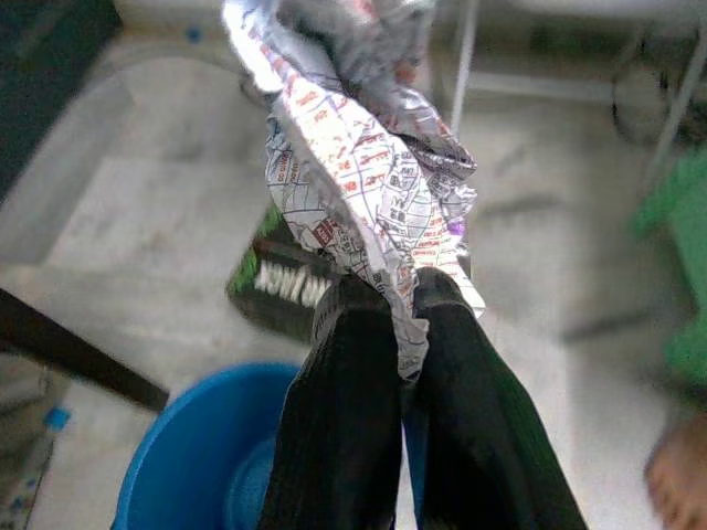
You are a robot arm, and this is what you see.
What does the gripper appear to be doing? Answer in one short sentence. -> It is holding up a crumpled piece of packaging, perhaps to throw it away.
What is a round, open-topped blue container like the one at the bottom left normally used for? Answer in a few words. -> Holding rubbish or other items
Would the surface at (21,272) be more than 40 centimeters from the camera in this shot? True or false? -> True.
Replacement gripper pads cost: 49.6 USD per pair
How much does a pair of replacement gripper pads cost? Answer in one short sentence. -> A pair of replacement gripper pads costs 49.6 USD.
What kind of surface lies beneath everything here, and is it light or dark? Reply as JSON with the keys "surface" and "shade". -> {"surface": "floor", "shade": "light"}
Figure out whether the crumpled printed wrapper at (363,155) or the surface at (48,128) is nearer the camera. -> The closer one is the crumpled printed wrapper at (363,155).
